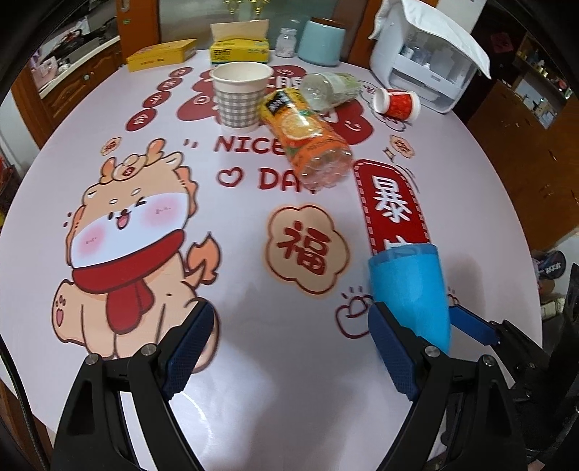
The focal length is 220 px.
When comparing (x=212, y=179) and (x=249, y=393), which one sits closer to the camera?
(x=249, y=393)

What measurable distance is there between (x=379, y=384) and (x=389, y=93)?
1.463 feet

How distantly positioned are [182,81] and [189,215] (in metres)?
0.342

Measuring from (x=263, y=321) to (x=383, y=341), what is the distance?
4.29 inches

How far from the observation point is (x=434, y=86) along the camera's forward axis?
1.204 ft

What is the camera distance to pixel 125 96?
0.289 m

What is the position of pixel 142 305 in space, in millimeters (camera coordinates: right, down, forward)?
(-129, 53, 162)

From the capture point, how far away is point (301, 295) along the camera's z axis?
0.191 m

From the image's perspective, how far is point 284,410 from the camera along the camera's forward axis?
147 mm

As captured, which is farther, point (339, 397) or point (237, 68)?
point (237, 68)

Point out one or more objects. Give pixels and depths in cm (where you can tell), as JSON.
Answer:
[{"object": "upright checked paper cup", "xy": [241, 96], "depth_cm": 20.6}, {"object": "clear bottle", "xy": [329, 91]}, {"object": "red paper cup", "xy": [398, 103], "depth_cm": 31.4}, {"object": "orange juice bottle", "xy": [308, 141], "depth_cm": 19.4}]

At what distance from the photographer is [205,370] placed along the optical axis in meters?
0.151

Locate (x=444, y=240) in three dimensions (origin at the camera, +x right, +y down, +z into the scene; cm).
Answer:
(21.3, -0.8, 24.9)

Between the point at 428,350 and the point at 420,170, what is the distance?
32.6 cm

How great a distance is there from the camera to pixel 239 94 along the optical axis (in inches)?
7.97

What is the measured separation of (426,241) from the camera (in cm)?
24.0

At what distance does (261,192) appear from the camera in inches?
9.00
